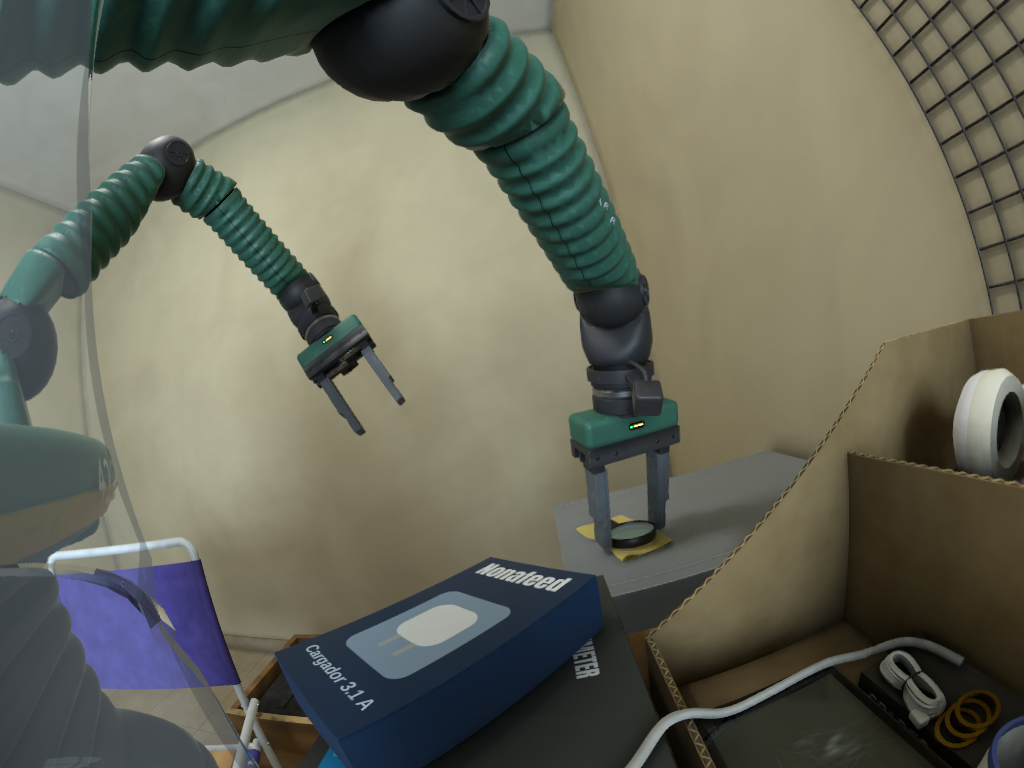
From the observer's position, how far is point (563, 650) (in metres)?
0.17

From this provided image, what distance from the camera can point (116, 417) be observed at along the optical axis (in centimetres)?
149.6

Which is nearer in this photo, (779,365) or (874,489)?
(874,489)

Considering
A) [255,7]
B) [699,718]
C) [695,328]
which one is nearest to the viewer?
[255,7]

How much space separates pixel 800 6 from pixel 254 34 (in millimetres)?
598

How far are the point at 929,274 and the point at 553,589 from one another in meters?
0.47

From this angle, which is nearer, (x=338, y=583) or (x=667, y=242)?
(x=667, y=242)

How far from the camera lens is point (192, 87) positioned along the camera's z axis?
3.725ft

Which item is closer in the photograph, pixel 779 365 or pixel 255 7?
pixel 255 7

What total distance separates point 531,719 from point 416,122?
5.942 ft

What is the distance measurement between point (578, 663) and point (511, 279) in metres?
1.35

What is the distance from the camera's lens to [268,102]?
145.1 cm

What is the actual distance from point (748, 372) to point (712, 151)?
0.44 m

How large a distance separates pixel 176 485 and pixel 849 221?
7.652 feet

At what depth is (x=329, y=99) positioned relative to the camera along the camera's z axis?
4.814 ft

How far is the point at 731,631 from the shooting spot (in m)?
0.18

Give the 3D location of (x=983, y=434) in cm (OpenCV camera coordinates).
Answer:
(21.6, 2.3, 10.5)

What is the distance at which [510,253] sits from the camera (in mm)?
1421

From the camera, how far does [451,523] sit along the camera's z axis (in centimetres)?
141.5

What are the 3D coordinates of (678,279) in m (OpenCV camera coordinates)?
(0.428, -0.269, 1.008)

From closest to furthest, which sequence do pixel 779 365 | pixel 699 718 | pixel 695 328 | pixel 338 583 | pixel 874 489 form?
pixel 699 718 < pixel 874 489 < pixel 779 365 < pixel 695 328 < pixel 338 583

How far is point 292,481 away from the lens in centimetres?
144.3

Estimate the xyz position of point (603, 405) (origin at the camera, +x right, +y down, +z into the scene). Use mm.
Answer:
(90, 21, 409)
